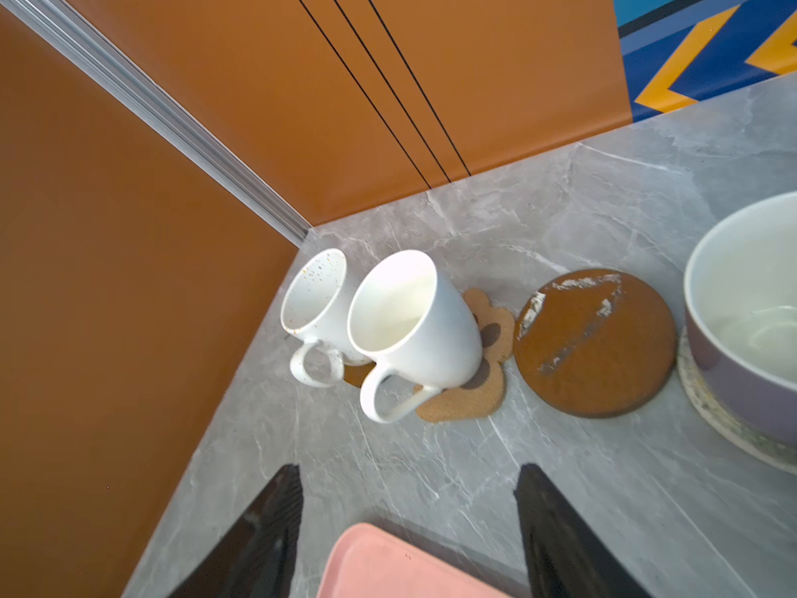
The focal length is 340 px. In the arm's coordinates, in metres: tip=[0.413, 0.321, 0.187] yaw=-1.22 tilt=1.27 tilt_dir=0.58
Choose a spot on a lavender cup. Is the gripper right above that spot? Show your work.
Lavender cup: pixel (795, 270)
Going straight down, the gripper lands at: (577, 546)
Offset right in the image ≈ 0.149 m
Offset up in the image ≈ 0.093 m
Image right, in the arm's axes = (cos(yaw), sin(yaw)) = (cos(-1.22), sin(-1.22)) = (0.344, -0.939)
Image up, in the arm's axes = (-sin(yaw), cos(yaw)) = (0.939, 0.344)
Move = offset right * image right + offset up * image up = 0.149 * (0.344, -0.939) + 0.093 * (0.939, 0.344) = (0.139, -0.108) m
Target = tip + move = (0.413, 0.321) + (0.139, -0.108) = (0.552, 0.213) m
Length of the move = sqrt(0.139^2 + (-0.108)^2) = 0.176 m
Lined up (within 0.02 m)? 0.176 >= 0.02, so no
